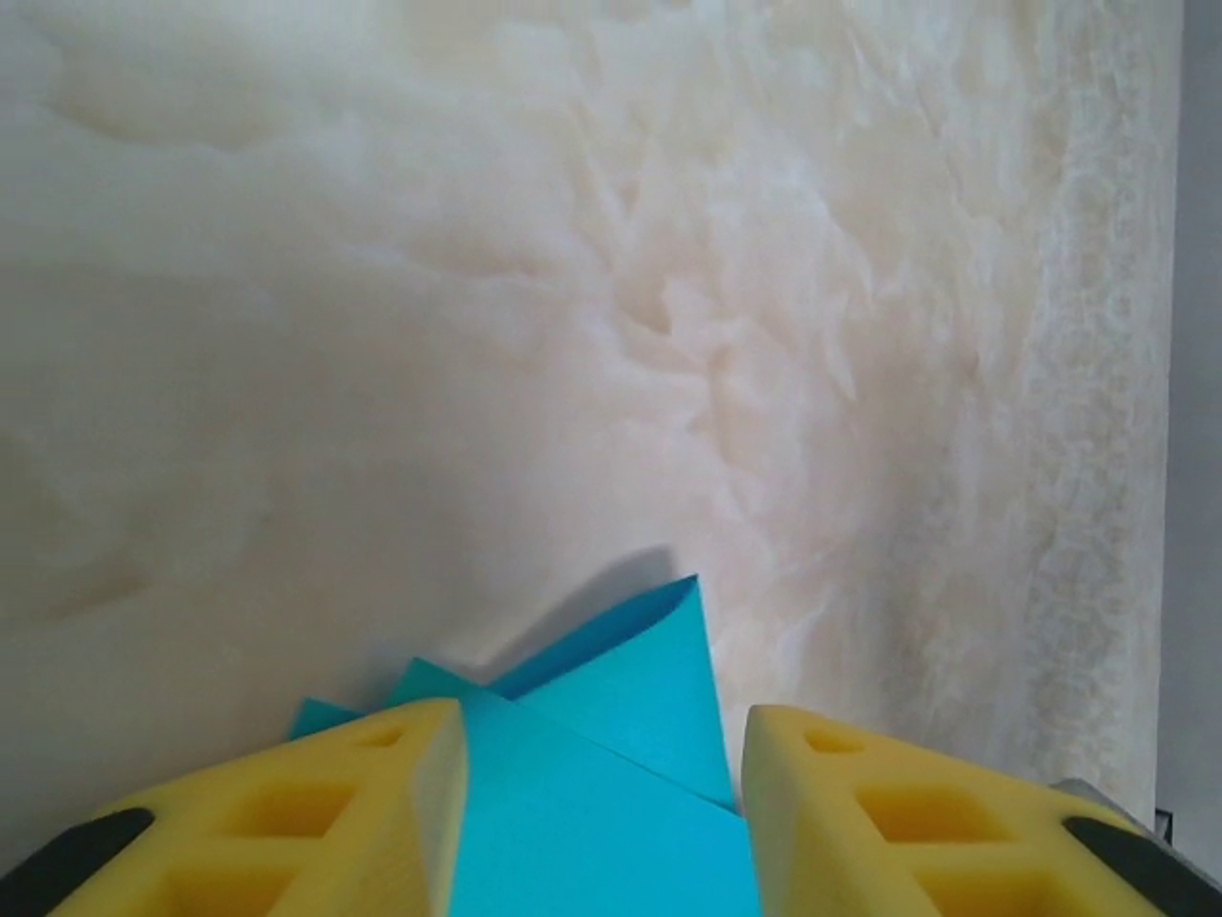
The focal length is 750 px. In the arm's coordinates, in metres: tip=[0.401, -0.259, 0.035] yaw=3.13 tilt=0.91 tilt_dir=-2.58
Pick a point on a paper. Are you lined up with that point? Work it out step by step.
Paper: pixel (611, 765)
Going straight down, the gripper lands at: (521, 709)
Error right in the picture ≈ 0.018 m
Error up in the picture ≈ -0.013 m
Picture right, in the arm's axes = (cos(yaw), sin(yaw)) = (cos(3.13), sin(3.13)) = (-1.000, 0.012)
Picture up, in the arm's axes = (-sin(yaw), cos(yaw)) = (-0.012, -1.000)
Move = error right × picture right + error up × picture up = 0.018 × (-1.000, 0.012) + (-0.013) × (-0.012, -1.000) = (-0.018, 0.013) m
New position = tip + move = (0.401, -0.259) + (-0.018, 0.013) = (0.383, -0.246) m
Length of the move = √((-0.018)² + 0.013²) = 0.022 m
Lined up (within 0.02 m)? 0.022 ≥ 0.02, so no
